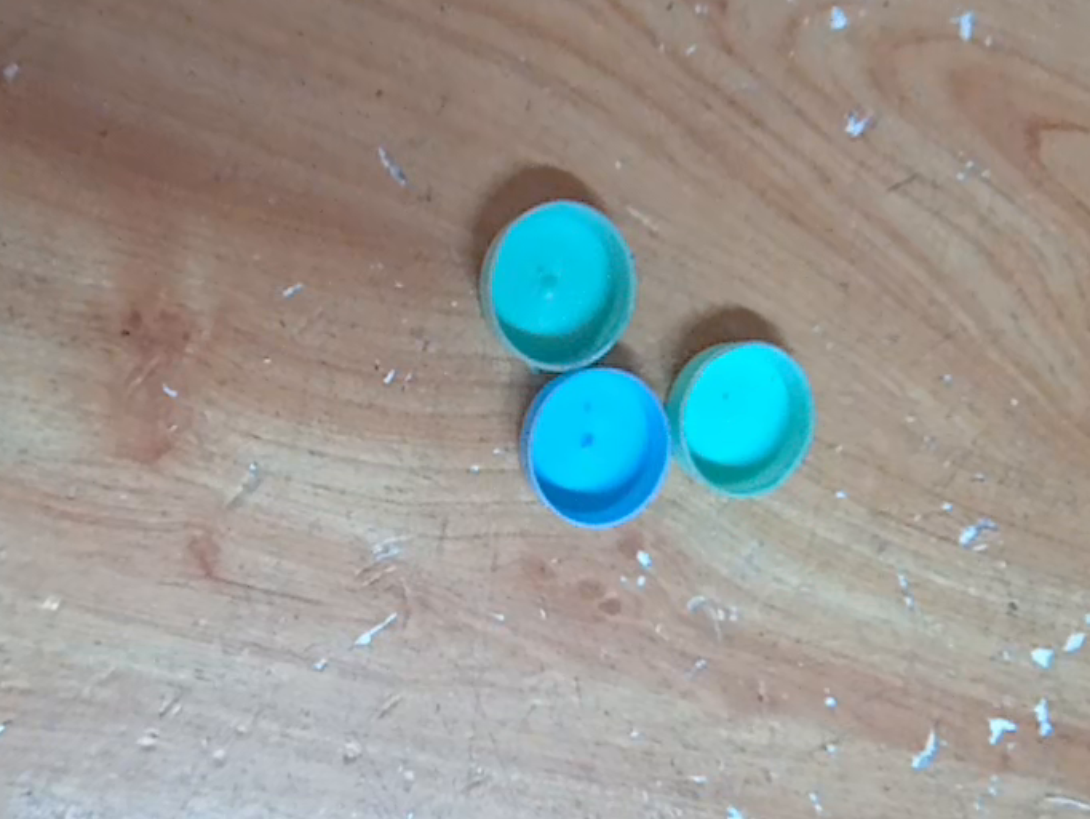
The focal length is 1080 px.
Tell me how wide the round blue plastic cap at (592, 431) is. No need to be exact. 3 centimeters.
